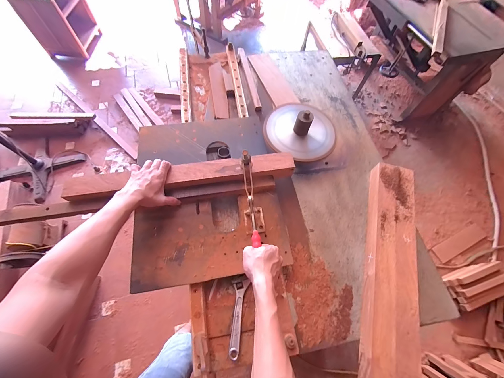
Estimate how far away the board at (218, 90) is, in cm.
86.6
